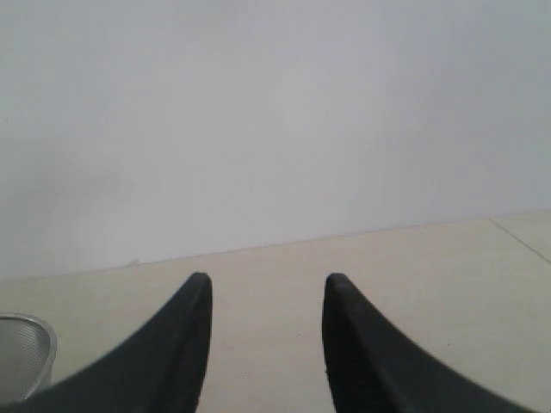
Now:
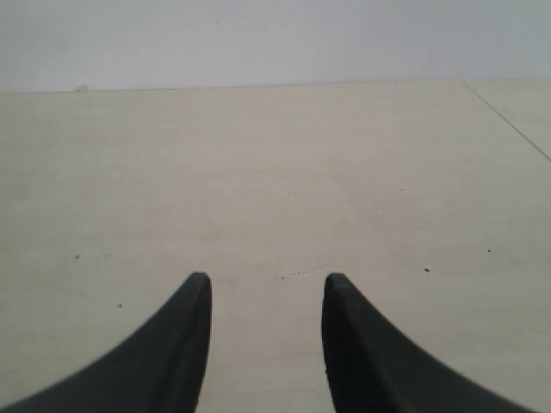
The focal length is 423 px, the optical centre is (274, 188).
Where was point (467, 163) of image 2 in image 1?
[509, 309]
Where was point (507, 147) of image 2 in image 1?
[546, 287]
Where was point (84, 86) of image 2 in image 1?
[135, 264]
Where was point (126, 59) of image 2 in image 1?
[173, 237]
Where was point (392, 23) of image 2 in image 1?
[406, 179]
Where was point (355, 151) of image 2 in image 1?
[393, 305]
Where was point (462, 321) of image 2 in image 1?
out of view
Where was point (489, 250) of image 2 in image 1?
out of view
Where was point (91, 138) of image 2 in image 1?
[142, 316]
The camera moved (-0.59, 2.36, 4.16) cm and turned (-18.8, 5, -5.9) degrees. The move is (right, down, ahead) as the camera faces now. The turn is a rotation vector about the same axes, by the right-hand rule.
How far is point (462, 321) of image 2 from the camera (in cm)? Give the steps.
In image 1: out of view, so can't triangulate
Depth: about 31.9 cm
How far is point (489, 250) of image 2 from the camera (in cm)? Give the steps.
In image 1: out of view, so can't triangulate
Depth: about 38.3 cm
